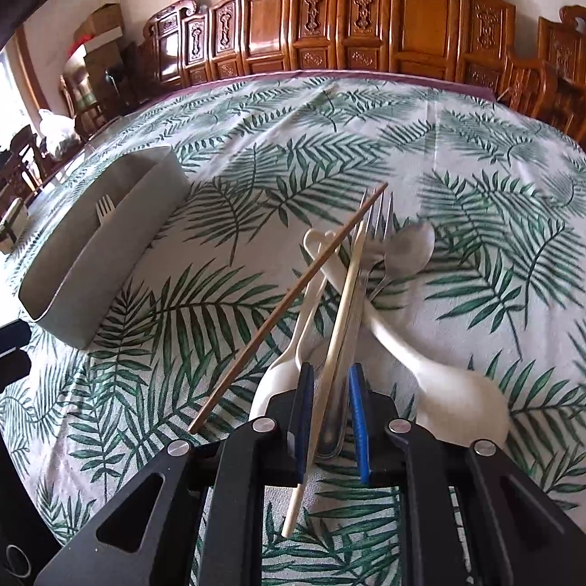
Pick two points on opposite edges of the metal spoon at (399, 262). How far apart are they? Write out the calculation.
Real span ≈ 2.7 cm
Opposite edges: (386, 243), (410, 276)
Span in the image = sqrt((410 - 386)^2 + (276 - 243)^2) = 41 px
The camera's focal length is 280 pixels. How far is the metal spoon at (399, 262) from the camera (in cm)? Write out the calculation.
Distance = focal length * real span / span in the image = 280 * 2.7 / 41 = 18.4 cm
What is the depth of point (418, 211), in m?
0.20
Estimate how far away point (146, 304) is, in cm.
17.8
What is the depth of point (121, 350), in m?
0.16
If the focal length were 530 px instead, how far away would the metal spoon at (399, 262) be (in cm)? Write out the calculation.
Distance = focal length * real span / span in the image = 530 * 2.7 / 41 = 34.9 cm
